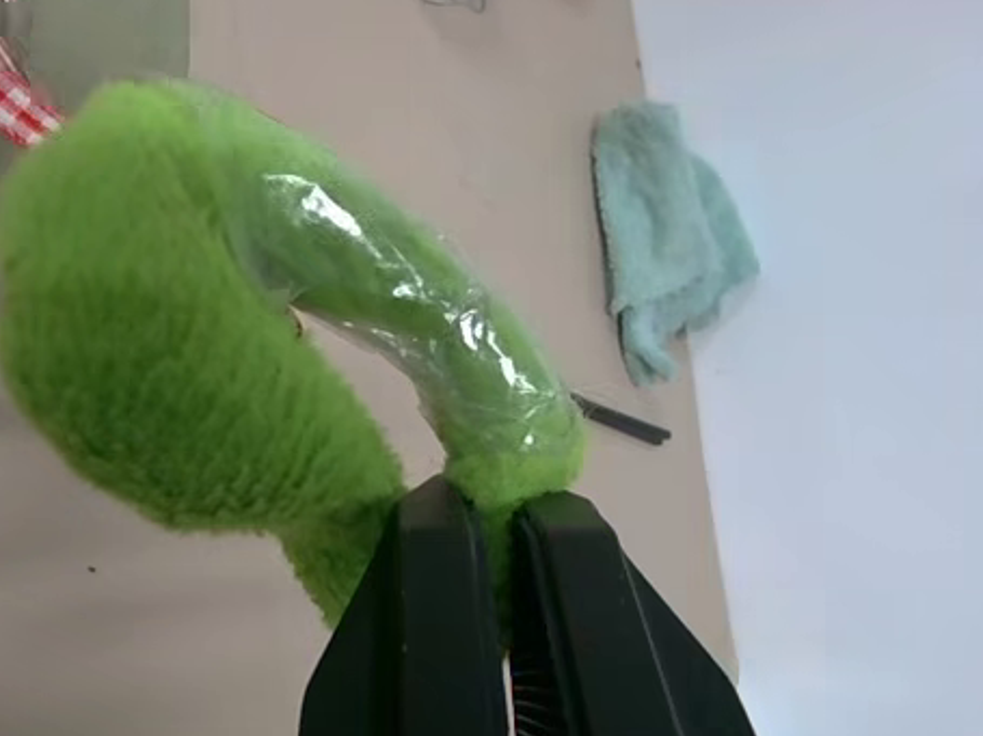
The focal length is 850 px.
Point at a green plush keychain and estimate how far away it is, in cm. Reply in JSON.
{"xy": [163, 227], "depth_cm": 7.3}
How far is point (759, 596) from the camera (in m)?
0.635
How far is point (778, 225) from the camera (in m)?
0.575
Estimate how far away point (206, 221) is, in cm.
7.6
